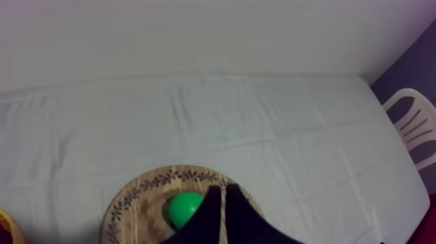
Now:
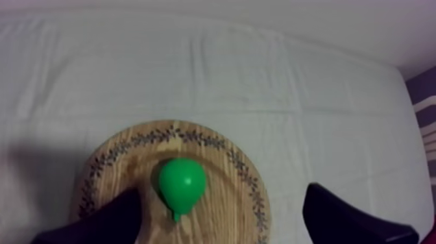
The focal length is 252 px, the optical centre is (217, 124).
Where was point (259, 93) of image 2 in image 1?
[236, 130]
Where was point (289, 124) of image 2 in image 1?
[268, 150]
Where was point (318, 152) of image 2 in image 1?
[298, 167]
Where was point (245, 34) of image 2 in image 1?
[215, 82]
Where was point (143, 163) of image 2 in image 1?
[153, 203]
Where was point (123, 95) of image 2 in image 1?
[126, 151]
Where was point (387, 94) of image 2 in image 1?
[354, 102]
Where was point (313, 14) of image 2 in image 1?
[269, 52]
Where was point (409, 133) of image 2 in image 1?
[383, 130]
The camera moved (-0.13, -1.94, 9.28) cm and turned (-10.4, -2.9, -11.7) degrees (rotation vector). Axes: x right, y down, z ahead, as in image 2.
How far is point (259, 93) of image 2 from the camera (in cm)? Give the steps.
In image 1: (236, 130)
Lens distortion: small
Corrected for the turn = (236, 130) rotated by (10.4, 2.9, 11.7) degrees = (252, 89)
Parallax in x = 252 - 259 = -7 px, too small to triangulate
Estimated depth ≈ 51.1 cm
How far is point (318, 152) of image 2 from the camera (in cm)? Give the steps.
In image 1: (298, 167)
Lens distortion: too large to triangulate
Estimated depth ≈ 51.8 cm
